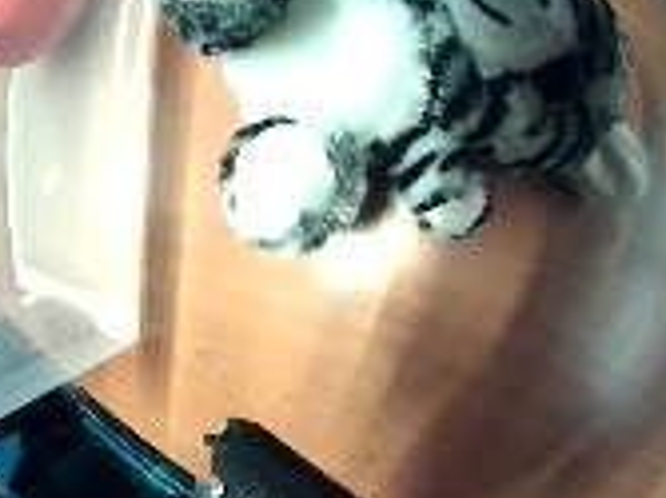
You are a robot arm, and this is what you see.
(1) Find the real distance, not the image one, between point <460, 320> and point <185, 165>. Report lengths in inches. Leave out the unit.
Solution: 6.6
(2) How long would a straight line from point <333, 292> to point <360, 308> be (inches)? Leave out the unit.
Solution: 0.6
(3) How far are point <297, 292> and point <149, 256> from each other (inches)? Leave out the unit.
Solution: 4.3
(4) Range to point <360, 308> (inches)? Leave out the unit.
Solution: 5.8
